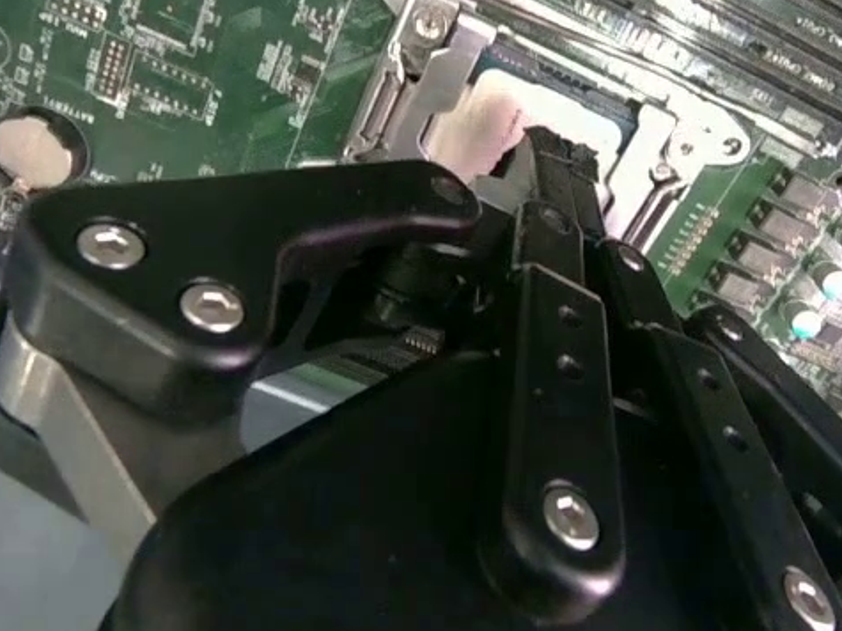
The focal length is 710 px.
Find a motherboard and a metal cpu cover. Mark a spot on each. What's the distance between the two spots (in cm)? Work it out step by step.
Motherboard: pixel (787, 4), depth ~ 16.4 cm
Metal cpu cover: pixel (459, 84), depth ~ 16.7 cm
Difference across the image ~ 7.9 cm
Depth difference = 16.7 - 16.4 = 0.3 cm
Total distance = sqrt(difference across the image**2 + depth difference**2) = sqrt(7.9**2 + 0.3**2) = 7.9 cm
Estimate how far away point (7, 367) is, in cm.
7.1
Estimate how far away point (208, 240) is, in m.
0.077
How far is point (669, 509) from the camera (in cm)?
7.8
